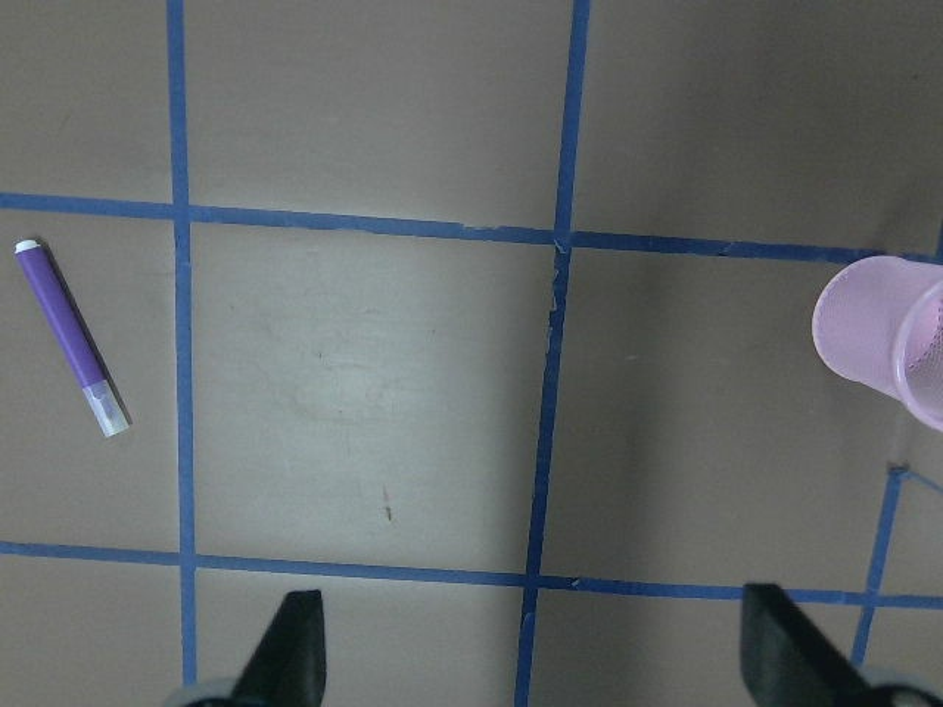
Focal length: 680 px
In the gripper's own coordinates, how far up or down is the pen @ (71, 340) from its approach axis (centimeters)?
up 3.6 cm
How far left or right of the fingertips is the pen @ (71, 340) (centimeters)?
left 27.3 cm
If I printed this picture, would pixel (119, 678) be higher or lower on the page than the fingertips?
lower
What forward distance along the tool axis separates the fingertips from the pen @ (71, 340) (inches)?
around 11.0 in
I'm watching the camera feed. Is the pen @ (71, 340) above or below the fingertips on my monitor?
above
